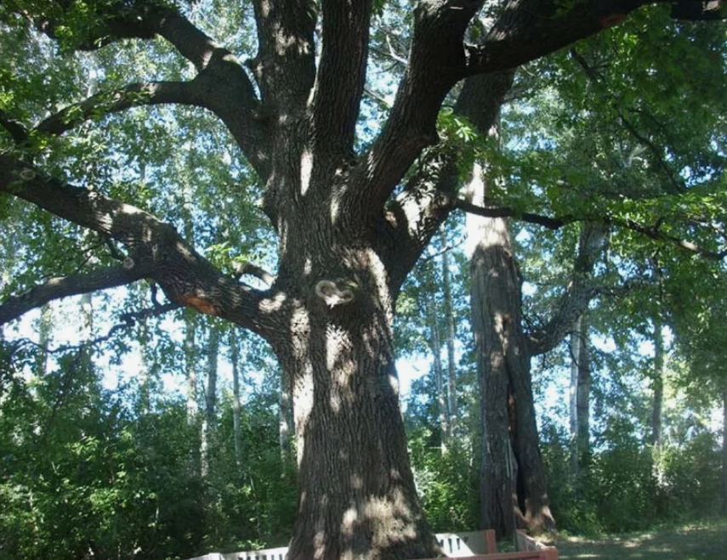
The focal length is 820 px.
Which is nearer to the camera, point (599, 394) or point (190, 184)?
point (190, 184)

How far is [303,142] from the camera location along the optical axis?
27.6 feet

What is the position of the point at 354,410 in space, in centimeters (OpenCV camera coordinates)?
(-8, 118, 734)

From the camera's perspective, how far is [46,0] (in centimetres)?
1023

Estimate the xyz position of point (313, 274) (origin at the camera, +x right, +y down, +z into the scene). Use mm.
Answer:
(-488, -50, 7945)

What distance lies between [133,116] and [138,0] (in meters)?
10.8

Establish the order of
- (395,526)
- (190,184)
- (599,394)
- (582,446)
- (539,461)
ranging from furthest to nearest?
(599,394)
(190,184)
(582,446)
(539,461)
(395,526)

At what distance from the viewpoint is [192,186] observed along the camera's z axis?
2372 centimetres

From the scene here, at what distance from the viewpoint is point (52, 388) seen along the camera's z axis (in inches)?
431

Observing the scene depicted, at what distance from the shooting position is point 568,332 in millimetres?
17266

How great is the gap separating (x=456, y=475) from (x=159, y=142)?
9.19 meters

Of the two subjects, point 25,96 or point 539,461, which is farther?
point 539,461

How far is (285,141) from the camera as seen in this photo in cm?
859

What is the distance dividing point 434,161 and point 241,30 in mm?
17132

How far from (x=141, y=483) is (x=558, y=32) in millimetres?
9938

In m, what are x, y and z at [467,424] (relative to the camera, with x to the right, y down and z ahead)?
(4.10, 5.71, 32.22)

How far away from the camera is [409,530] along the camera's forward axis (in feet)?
23.2

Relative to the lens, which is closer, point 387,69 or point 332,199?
point 332,199

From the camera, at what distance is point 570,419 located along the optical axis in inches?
1225

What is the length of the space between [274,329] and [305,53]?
3.27 metres

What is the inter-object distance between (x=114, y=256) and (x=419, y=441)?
9.45 m

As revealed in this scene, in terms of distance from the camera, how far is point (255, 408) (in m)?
27.3

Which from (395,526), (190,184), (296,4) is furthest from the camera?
(190,184)
